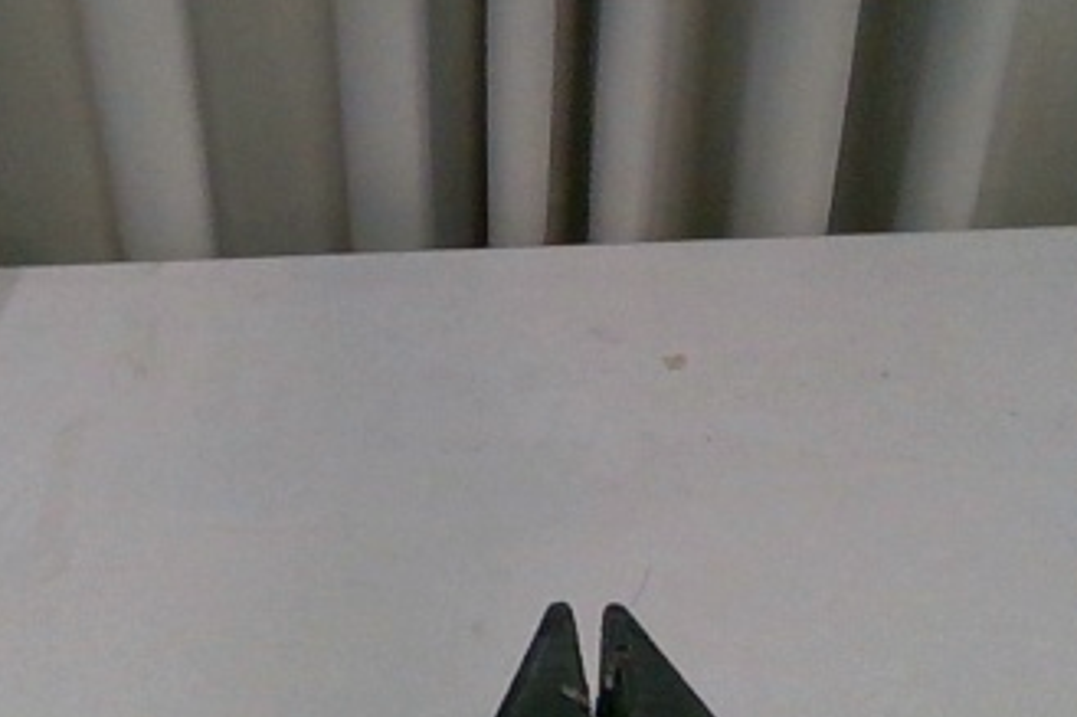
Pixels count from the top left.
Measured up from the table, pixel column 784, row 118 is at 1.7 in.
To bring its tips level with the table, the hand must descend 7.6 in.
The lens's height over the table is 10.5 in.
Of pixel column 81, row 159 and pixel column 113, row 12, pixel column 81, row 159 is lower.
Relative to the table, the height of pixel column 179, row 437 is 0.0 in.
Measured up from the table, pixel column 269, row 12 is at 3.4 in.
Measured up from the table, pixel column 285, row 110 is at 1.6 in.
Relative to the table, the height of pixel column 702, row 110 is 1.4 in.
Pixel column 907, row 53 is 2.5 in above the table.
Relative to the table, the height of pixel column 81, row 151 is 1.0 in.
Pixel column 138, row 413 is 0.0 in above the table.
